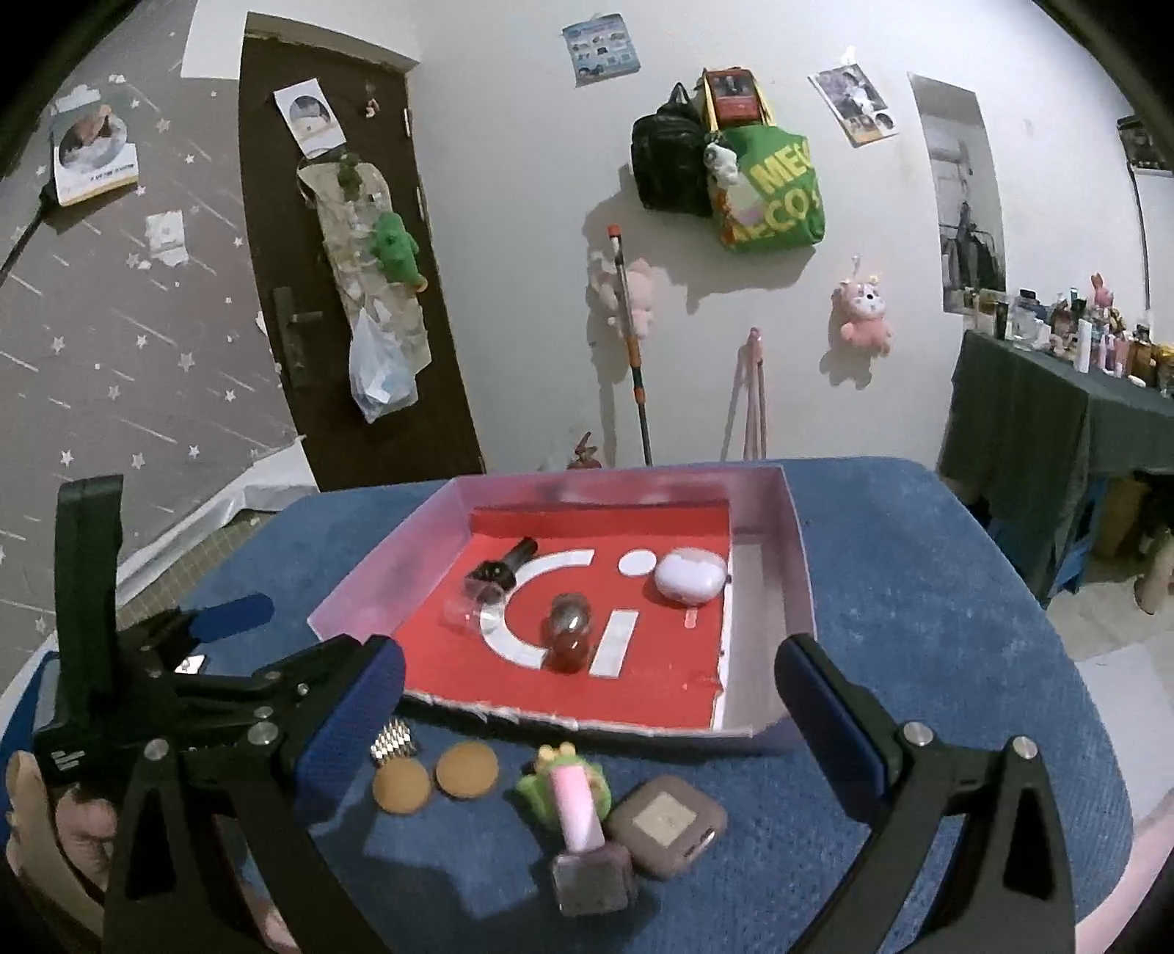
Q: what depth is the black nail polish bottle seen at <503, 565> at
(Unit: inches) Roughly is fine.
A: 15 in
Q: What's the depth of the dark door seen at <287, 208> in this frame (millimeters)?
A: 750 mm
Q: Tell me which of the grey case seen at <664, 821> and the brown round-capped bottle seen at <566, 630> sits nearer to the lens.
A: the grey case
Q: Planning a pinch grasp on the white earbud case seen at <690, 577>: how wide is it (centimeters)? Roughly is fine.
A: 5 cm
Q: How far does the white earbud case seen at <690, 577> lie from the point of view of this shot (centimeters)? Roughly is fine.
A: 32 cm
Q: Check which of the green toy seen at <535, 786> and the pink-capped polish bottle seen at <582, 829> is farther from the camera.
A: the green toy
